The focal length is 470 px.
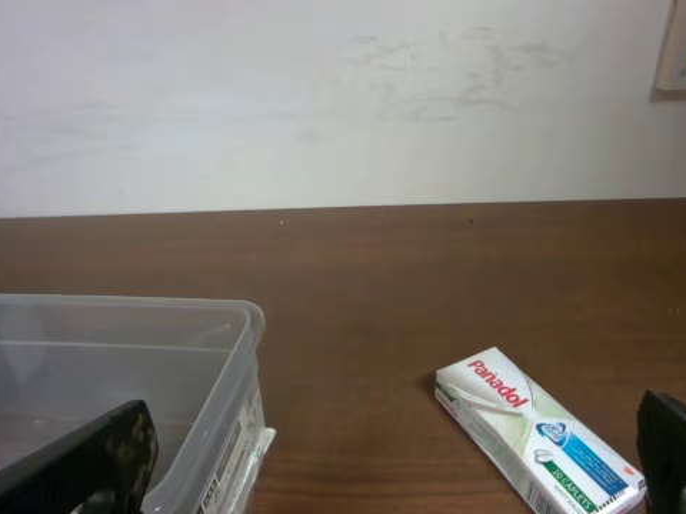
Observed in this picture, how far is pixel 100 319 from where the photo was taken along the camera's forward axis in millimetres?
283

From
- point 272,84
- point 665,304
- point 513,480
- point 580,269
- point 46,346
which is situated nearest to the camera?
point 513,480

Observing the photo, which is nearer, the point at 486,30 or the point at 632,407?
the point at 632,407

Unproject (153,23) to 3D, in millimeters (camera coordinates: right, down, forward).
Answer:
(-213, -264, 537)

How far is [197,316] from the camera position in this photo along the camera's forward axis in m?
0.267

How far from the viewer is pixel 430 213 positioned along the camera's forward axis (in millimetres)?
596

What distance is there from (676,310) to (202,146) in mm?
555

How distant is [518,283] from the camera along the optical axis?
0.440 m

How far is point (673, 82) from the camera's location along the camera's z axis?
511 millimetres

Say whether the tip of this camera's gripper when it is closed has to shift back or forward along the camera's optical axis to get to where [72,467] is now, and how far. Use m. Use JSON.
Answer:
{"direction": "back", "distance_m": 0.022}

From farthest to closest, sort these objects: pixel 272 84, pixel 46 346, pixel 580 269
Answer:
pixel 272 84 > pixel 580 269 > pixel 46 346

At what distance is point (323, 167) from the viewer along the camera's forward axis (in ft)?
1.995

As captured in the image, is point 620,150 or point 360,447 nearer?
point 360,447

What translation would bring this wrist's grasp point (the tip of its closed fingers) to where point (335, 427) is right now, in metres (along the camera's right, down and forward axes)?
(-0.012, 0.079, 0.214)

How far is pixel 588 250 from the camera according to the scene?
482 millimetres

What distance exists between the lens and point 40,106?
59.9 centimetres

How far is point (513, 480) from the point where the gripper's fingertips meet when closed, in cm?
20.4

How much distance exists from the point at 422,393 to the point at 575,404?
0.105m

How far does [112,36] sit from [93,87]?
69 mm

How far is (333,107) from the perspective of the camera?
567 millimetres

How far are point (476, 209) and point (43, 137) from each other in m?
0.566

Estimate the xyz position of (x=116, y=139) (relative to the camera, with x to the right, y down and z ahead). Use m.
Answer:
(-0.288, -0.151, 0.612)

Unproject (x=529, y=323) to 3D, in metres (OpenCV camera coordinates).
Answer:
(0.159, 0.057, 0.384)

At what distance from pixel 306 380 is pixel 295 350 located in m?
0.037

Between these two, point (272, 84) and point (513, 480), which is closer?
point (513, 480)

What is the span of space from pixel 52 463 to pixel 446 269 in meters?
0.429

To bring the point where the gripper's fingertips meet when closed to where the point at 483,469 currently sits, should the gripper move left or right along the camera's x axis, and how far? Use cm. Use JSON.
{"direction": "right", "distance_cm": 7.7}
